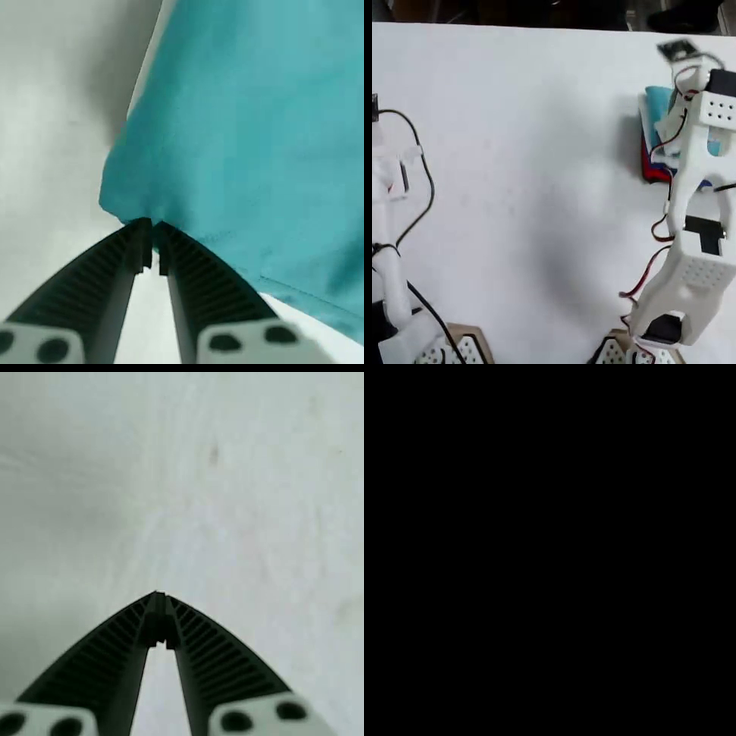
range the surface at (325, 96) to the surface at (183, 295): 13.2 cm
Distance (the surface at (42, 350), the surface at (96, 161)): 14.3 cm
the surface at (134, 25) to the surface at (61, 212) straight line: 11.8 cm
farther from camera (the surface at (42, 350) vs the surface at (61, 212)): The surface at (61, 212)
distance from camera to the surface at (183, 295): 9.3 cm
